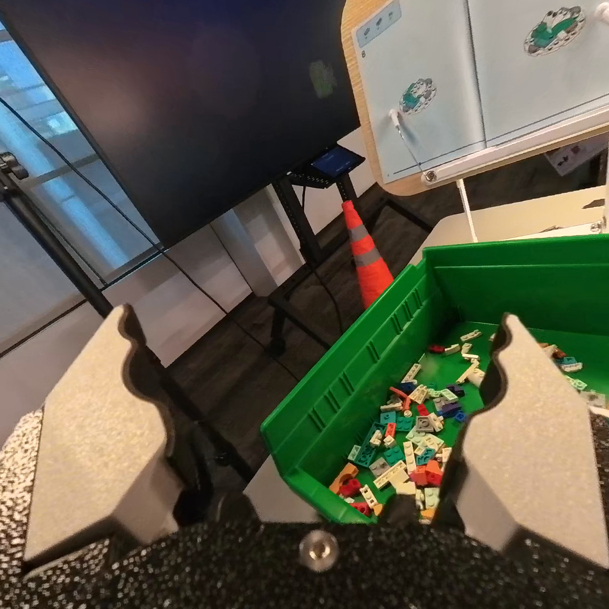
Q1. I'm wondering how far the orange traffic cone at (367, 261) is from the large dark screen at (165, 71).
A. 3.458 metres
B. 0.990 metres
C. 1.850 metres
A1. B

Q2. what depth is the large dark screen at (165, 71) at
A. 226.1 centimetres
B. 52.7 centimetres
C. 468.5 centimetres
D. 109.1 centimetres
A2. D

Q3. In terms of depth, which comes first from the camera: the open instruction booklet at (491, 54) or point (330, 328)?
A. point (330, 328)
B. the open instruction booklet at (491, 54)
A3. B

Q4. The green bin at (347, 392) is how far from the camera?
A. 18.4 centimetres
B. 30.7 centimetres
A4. B

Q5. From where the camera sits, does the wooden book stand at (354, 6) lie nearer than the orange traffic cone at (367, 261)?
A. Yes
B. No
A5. A

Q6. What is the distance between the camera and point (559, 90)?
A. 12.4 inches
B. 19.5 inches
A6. A

